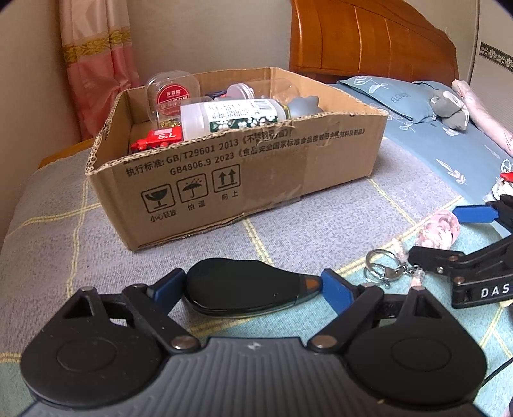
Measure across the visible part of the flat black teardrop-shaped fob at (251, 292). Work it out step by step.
Physical size ≈ 3.5 cm
Endpoints: (250, 317), (254, 259)
Apparent size = √((254 − 250)² + (317 − 259)²) = 58 px
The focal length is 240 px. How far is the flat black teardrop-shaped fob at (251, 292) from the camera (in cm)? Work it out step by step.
Distance from the camera = focal length × physical size / apparent size = 240 × 3.5 / 58 = 14.5 cm
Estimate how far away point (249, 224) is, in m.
0.193
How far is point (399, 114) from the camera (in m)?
0.746
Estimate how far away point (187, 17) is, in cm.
71.3
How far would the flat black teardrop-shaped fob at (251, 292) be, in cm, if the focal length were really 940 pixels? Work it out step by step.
Distance from the camera = focal length × physical size / apparent size = 940 × 3.5 / 58 = 56.7 cm
